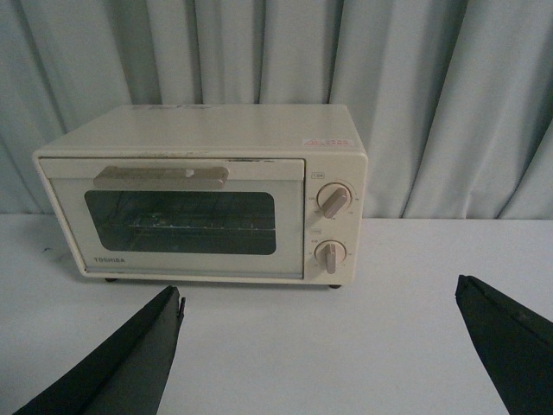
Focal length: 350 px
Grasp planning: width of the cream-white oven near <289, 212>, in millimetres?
246 mm
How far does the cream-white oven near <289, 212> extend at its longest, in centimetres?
35 cm
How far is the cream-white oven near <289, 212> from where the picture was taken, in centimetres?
38 cm
